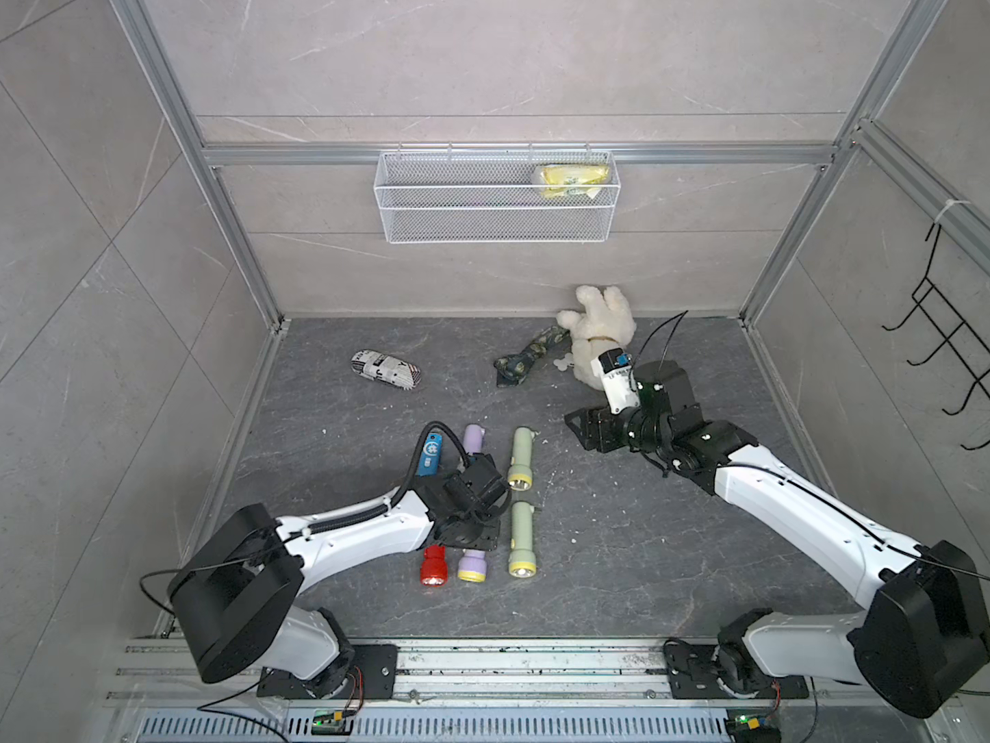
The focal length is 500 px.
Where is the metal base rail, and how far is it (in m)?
(450, 691), 0.744 m
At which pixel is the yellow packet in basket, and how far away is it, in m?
(563, 179), 0.863 m
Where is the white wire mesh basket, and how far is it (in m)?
(531, 198), 0.913 m
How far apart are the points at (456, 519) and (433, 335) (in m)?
0.63
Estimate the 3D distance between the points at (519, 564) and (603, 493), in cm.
22.0
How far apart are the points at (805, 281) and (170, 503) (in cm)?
133.5
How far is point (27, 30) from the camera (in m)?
0.60
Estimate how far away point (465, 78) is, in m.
0.85
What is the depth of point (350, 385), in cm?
110.2
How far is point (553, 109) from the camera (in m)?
0.89
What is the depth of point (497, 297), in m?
1.21
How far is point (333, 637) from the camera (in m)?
0.63
